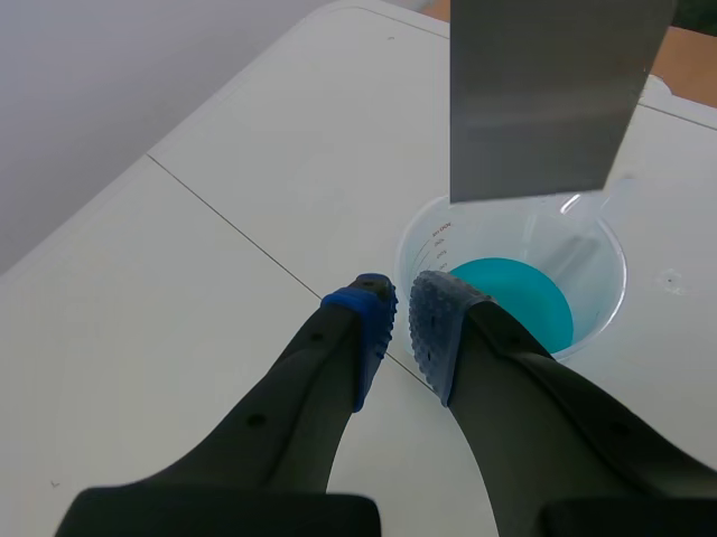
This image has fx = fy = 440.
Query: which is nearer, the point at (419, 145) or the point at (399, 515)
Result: point at (399, 515)
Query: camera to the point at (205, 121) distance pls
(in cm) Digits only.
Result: 41.8
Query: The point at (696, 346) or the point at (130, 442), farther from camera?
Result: point at (130, 442)
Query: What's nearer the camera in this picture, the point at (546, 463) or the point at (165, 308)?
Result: point at (546, 463)
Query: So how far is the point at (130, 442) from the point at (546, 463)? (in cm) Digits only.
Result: 27.3
